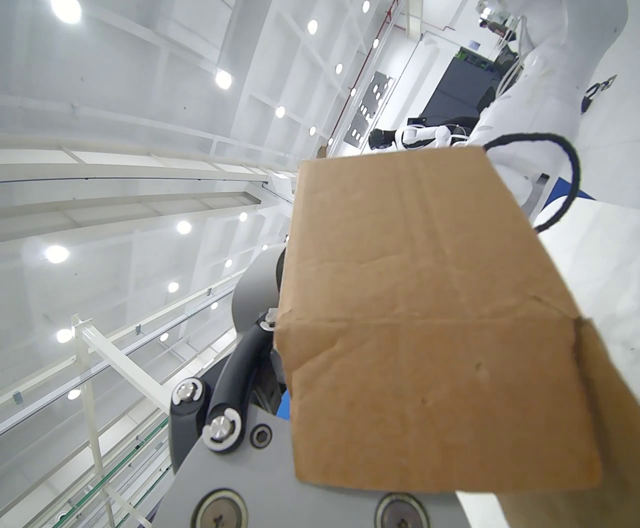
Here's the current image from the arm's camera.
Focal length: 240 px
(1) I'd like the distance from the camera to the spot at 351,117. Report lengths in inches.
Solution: 287 in
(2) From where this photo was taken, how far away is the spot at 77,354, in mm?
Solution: 3206 mm
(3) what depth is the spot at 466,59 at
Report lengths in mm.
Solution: 4954 mm
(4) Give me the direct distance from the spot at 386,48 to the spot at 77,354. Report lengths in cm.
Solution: 1004 cm
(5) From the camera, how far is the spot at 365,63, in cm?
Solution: 669 cm
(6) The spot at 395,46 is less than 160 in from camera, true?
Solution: nope
